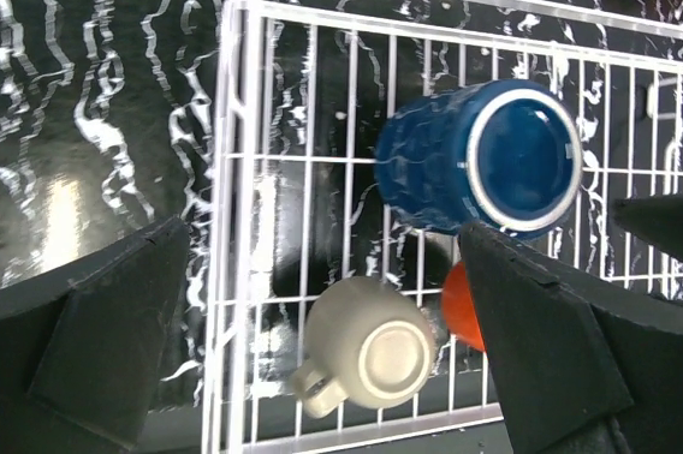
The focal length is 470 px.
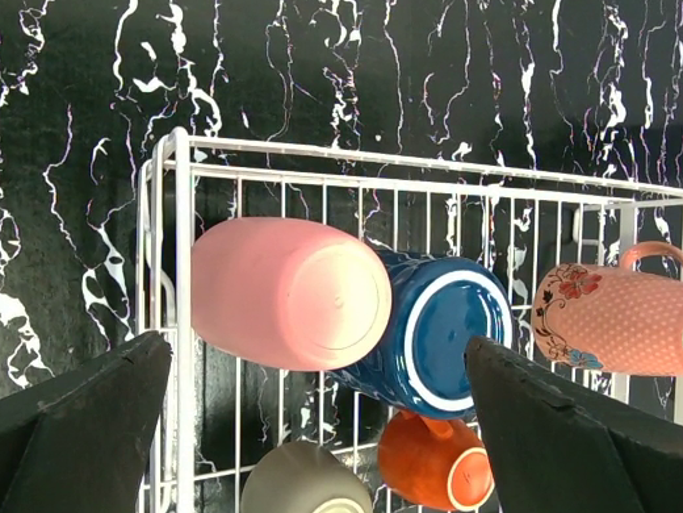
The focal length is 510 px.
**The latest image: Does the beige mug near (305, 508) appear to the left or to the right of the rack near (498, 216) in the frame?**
Left

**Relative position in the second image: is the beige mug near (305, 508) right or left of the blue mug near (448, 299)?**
Left

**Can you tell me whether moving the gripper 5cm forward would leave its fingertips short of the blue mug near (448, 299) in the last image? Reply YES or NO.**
YES

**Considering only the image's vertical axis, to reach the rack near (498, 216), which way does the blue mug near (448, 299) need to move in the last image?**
Up

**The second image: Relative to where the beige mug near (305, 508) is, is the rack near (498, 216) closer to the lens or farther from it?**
Farther

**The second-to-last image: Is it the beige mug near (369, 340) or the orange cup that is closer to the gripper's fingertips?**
The beige mug

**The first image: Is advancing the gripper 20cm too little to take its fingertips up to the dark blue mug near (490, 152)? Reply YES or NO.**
NO

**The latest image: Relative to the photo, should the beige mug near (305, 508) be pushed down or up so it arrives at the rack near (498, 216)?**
Up

